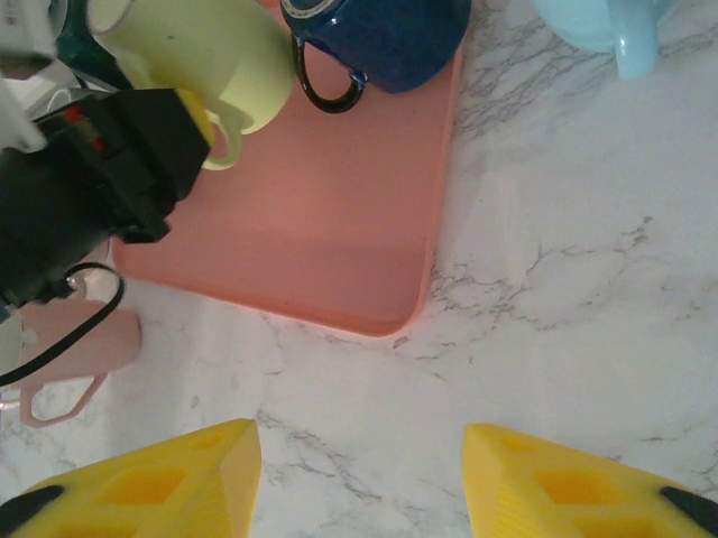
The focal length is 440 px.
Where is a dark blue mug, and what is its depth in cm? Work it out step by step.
Pixel: (393, 44)
Edge pixels: (294, 56), (452, 56)
Apparent size = 452 - 294 = 158 px
Real size ≈ 10.0 cm
Depth = focal length × real size / apparent size = 440 × 10.0 / 158 = 27.8 cm
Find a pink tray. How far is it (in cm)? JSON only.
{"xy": [318, 230], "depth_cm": 33.9}
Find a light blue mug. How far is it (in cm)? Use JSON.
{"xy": [619, 27], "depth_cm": 15.8}
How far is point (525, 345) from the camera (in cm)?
25.1
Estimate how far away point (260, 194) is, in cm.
37.8
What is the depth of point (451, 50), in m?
0.27
